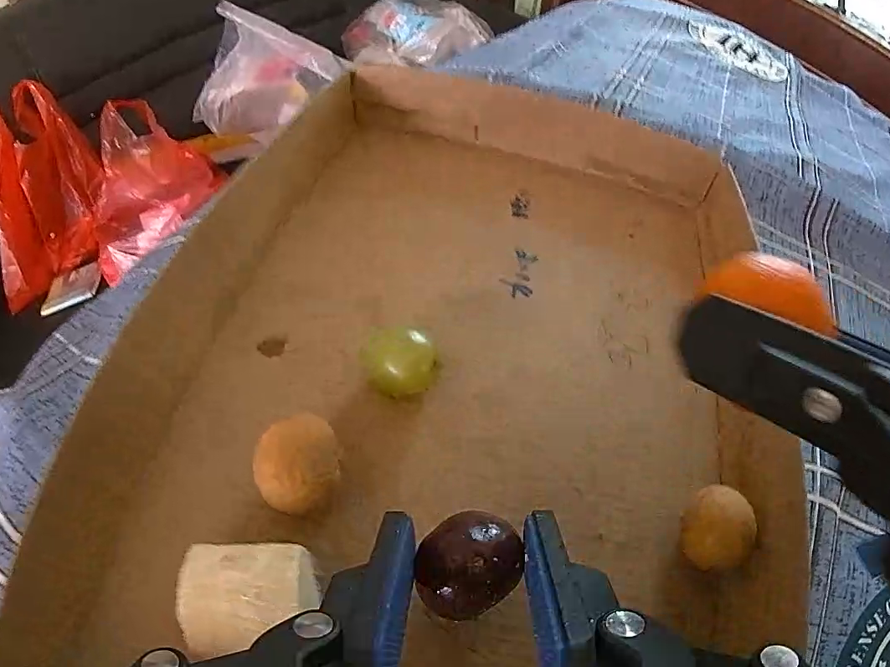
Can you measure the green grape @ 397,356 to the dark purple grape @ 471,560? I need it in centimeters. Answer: 6.8
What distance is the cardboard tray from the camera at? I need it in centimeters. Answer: 22.2
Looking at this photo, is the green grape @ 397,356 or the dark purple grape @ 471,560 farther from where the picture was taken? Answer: green grape
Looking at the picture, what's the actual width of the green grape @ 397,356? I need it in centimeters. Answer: 2.3
